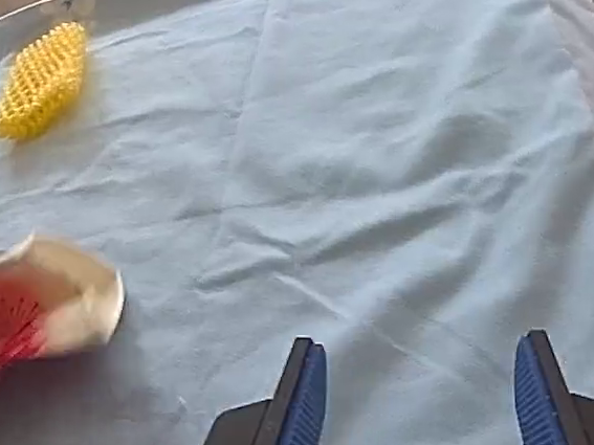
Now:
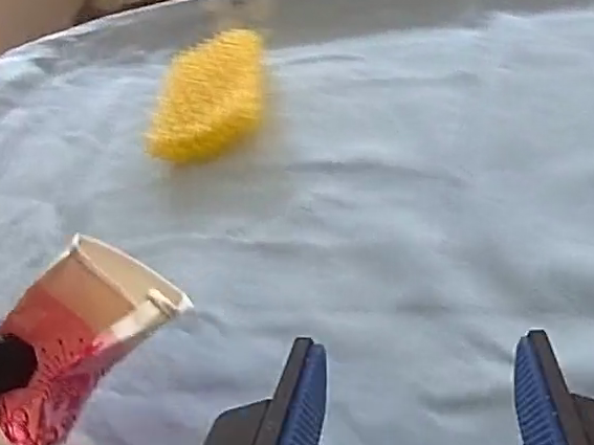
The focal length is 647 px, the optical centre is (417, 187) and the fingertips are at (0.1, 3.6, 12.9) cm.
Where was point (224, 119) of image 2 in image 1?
[49, 94]
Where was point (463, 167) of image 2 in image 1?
[239, 100]
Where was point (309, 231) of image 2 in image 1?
[116, 172]
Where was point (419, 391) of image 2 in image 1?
[190, 276]
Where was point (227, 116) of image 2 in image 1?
[52, 91]
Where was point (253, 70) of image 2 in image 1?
[74, 53]
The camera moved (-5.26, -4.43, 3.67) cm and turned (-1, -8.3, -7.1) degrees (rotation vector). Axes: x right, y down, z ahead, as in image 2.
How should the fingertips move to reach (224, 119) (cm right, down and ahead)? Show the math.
In image 1: (49, 94)
Lens distortion: too large to triangulate
Estimated depth ≈ 28.7 cm
Right of the camera ≈ -8.9 cm
Down from the camera ≈ -3.1 cm
Offset = (right, down, depth) - fingertips = (-8.9, -3.1, 28.7) - (0.1, 3.6, 12.9) = (-9.0, -6.7, 15.8) cm
Between the fingers? no
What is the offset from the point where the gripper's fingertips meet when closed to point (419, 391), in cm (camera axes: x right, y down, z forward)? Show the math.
In image 1: (190, 276)
Lens distortion: large, but it mostly cancels out here
With the camera's turn undone = (190, 276) rotated by (1, 8.3, 7.1) degrees = (283, 239)
Parallax in y = 239 - 391 = -152 px
Pixels from centre = 239 - 187 = 52 px
Depth = (focal length · move down - pixels from centre · move ahead) / parallax = (647 · (-4.43) - 52 · 3.67) / (-152) = (-2866.21 - 190.84) / (-152) = -3057.05 / (-152) = 20.1 cm
Right of the camera ≈ 0.1 cm
Down from the camera ≈ 6.5 cm
Offset = (right, down, depth) - fingertips = (0.1, 6.5, 20.1) - (0.1, 3.6, 12.9) = (0.0, 2.9, 7.2) cm
Between the fingers? no
